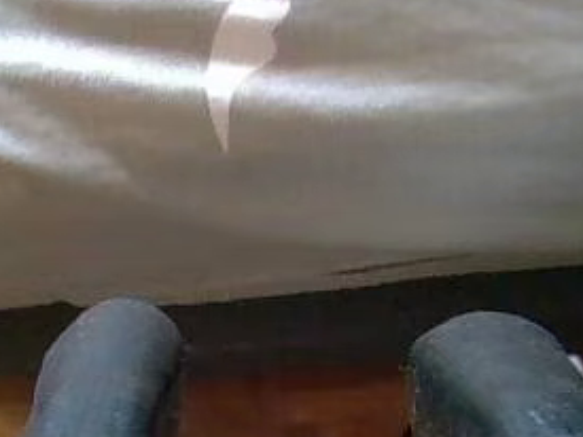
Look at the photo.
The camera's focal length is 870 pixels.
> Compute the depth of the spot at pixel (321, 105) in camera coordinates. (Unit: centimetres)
approximately 28.3 cm
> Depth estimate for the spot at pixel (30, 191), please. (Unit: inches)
approximately 11.9 in
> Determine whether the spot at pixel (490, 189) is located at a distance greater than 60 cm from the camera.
nope
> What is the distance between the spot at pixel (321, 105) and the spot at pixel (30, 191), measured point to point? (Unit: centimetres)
approximately 10.6 cm
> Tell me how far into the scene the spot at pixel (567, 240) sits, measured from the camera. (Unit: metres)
approximately 0.368 m
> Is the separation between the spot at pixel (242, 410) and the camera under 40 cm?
nope
